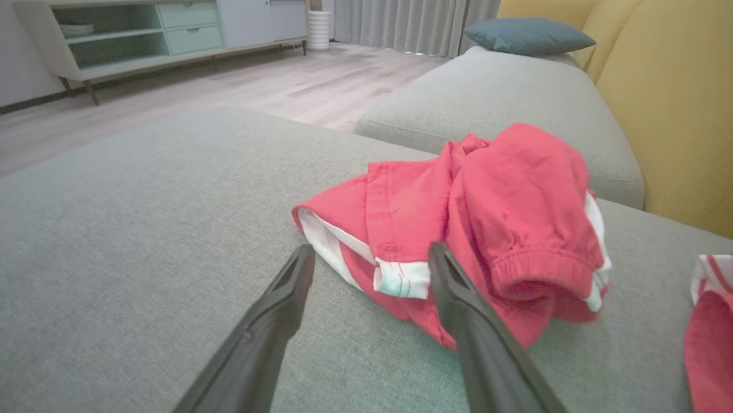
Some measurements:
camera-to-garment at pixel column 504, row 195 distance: 166 millimeters.
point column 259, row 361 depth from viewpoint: 70 millimeters.
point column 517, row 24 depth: 1348 millimeters.
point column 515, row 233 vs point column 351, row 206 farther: Point column 351, row 206.
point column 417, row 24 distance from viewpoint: 3148 millimeters.
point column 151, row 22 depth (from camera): 1651 millimeters.
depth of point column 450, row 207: 180 millimeters.
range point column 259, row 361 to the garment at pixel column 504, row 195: 153 millimeters.
